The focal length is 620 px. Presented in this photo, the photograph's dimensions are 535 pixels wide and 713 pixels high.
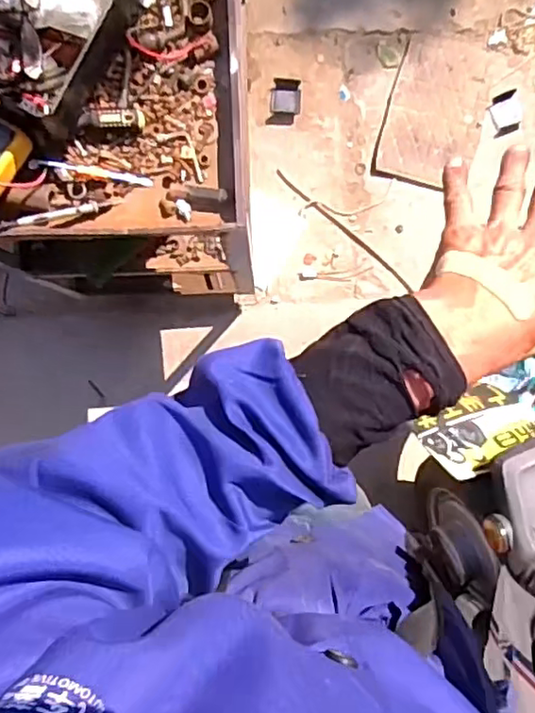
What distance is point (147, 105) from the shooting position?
78.2 centimetres

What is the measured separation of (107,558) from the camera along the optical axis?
0.27 meters

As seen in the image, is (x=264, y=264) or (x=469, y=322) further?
(x=264, y=264)

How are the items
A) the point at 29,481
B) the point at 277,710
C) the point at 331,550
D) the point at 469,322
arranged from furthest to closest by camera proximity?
the point at 331,550
the point at 469,322
the point at 29,481
the point at 277,710

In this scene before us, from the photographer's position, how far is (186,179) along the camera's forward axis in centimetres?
78.6

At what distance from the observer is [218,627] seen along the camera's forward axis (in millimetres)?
264

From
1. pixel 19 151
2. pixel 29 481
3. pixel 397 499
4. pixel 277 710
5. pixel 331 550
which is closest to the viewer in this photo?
pixel 277 710

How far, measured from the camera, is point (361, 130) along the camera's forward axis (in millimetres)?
1424

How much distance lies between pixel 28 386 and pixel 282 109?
2.831 feet

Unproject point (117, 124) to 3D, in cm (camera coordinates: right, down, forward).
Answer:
(-18.1, -27.8, 77.2)

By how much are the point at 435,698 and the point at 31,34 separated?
698mm

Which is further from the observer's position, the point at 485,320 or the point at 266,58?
the point at 266,58

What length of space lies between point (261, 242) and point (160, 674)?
1263 millimetres

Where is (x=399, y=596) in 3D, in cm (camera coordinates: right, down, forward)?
(10.2, 18.6, 46.2)

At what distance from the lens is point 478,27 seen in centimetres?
141.4

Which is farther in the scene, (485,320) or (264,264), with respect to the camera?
(264,264)

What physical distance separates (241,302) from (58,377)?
18.40 inches

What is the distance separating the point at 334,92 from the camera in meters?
1.43

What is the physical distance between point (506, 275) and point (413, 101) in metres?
1.18

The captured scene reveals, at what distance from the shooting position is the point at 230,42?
2.467ft

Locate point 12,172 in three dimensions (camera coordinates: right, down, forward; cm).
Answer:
(-29.4, -21.1, 73.6)

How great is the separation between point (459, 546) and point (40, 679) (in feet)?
3.54

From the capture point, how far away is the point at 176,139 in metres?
0.79
